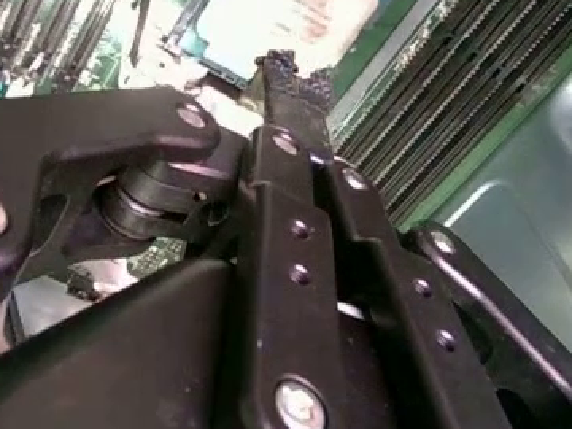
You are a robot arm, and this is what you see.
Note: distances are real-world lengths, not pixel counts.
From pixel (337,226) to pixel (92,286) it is 16 cm.
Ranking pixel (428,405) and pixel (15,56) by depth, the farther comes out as pixel (15,56).
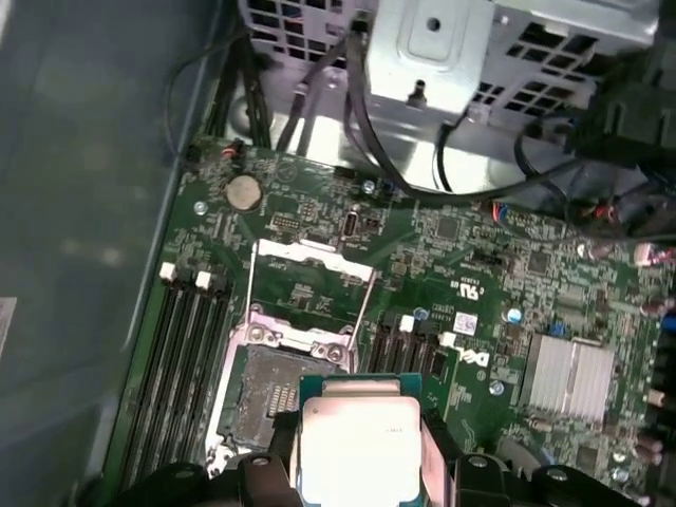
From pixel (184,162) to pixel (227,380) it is 13 cm.
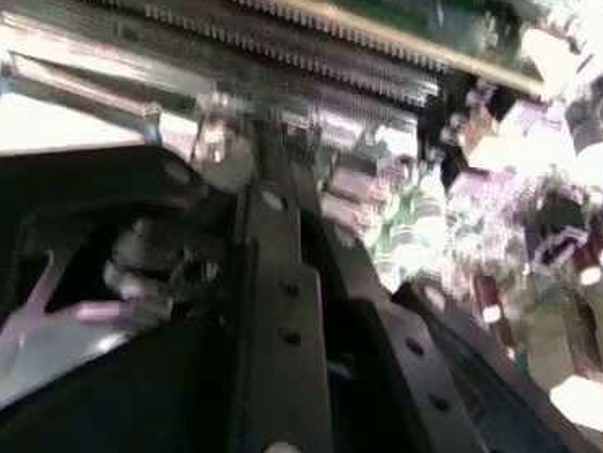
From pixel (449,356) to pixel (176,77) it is 8 cm.
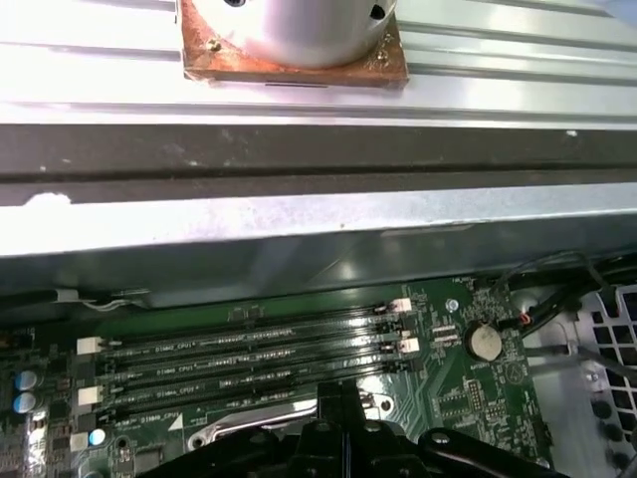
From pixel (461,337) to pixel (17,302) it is 21 cm.
